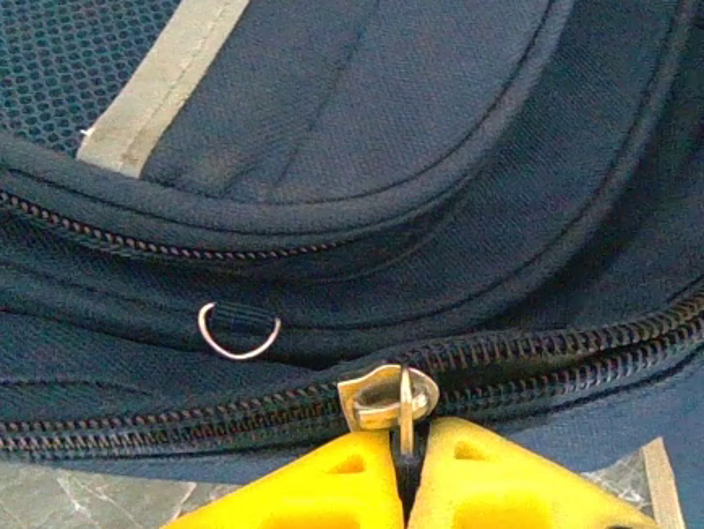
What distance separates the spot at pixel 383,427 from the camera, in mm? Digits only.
89
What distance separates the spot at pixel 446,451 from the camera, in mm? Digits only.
81
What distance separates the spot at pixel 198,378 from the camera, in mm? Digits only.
118
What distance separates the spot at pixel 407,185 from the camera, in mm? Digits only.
115
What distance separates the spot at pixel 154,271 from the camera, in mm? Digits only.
115
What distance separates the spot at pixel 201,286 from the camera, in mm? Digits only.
117
